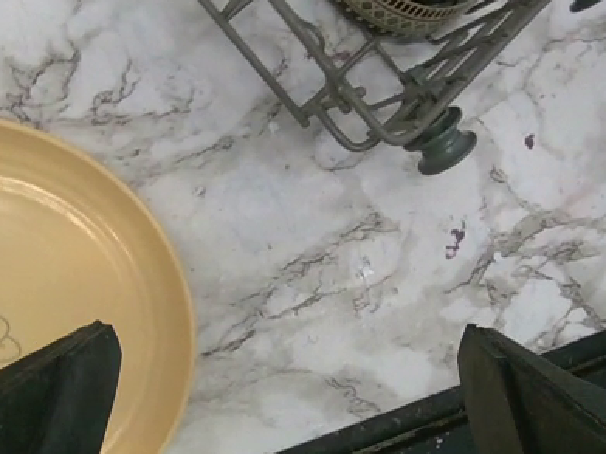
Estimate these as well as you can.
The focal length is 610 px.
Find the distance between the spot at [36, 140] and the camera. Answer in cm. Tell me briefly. Looking through the camera, the spot at [36, 140] is about 26.1 cm away.
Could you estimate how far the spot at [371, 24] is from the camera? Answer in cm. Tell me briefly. The spot at [371, 24] appears at a camera distance of 32.6 cm.
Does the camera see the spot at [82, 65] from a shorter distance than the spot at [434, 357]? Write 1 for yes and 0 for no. 1
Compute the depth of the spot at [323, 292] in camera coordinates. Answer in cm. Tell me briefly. From the lens, the spot at [323, 292] is about 34.0 cm away.
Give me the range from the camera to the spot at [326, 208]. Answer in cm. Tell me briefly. From where the picture was taken, the spot at [326, 208] is about 33.9 cm away.
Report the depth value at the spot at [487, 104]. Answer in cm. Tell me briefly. From the lens, the spot at [487, 104] is about 37.5 cm away.
